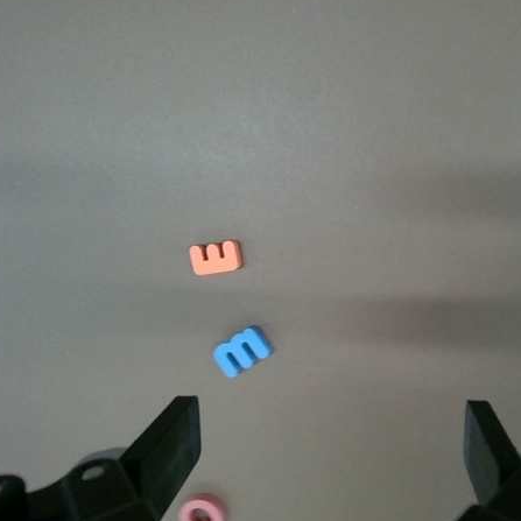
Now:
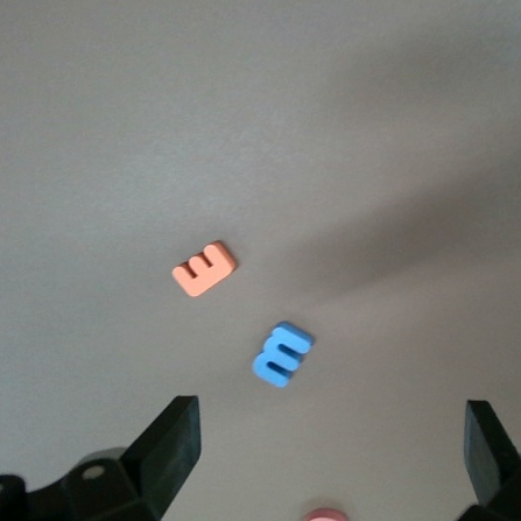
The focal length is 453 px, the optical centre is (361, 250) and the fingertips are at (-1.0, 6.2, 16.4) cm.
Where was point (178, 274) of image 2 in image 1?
[194, 252]
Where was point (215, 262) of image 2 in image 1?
[226, 256]
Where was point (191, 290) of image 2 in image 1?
[197, 269]
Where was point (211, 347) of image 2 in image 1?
[189, 320]
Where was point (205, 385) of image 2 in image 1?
[169, 348]
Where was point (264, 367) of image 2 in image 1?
[223, 355]
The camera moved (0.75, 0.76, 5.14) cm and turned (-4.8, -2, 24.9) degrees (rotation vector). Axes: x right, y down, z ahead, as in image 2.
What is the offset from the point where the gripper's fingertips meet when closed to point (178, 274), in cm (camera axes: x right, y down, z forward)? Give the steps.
Same point in image 1: (194, 252)
Lens distortion: small
Without the rotation = (194, 252) rotated by (4.8, 2, -24.9) degrees = (220, 281)
Shift in x = 220 - 178 = 42 px
Pixels from centre = 220 - 361 = -141 px
Depth = (focal length * move right - pixels from centre * move ahead) / shift = (453 * 0.75 - (-141) * 5.14) / 42 = (339.75 - (-724.74)) / 42 = 1064.49 / 42 = 25.3 cm
Right of the camera = (x - centre x) * depth / focal length = (178 - 361) * 25.3 / 453 = -10.2 cm
Down from the camera = (y - centre y) * depth / focal length = (274 - 250) * 25.3 / 453 = 1.3 cm
Offset = (right, down, depth) - fingertips = (-10.2, 1.3, 25.3) - (-1.0, 6.2, 16.4) = (-9.2, -4.9, 8.9) cm
Would closing now pinch that exact spot? no
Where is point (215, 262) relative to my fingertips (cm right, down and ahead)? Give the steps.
Same point in image 1: (226, 256)
Lens distortion: small
Without the rotation = (226, 256) rotated by (4.8, 2, -24.9) degrees = (250, 272)
Shift in x = 250 - 215 = 35 px
Pixels from centre = 250 - 361 = -111 px
Depth = (focal length * move right - pixels from centre * move ahead) / shift = (453 * 0.75 - (-111) * 5.14) / 35 = (339.75 - (-570.54)) / 35 = 910.29 / 35 = 26.0 cm
Right of the camera = (x - centre x) * depth / focal length = (215 - 361) * 26.0 / 453 = -8.4 cm
Down from the camera = (y - centre y) * depth / focal length = (262 - 250) * 26.0 / 453 = 0.7 cm
Offset = (right, down, depth) - fingertips = (-8.4, 0.7, 26.0) - (-1.0, 6.2, 16.4) = (-7.4, -5.5, 9.6) cm
Would closing now pinch that exact spot? no
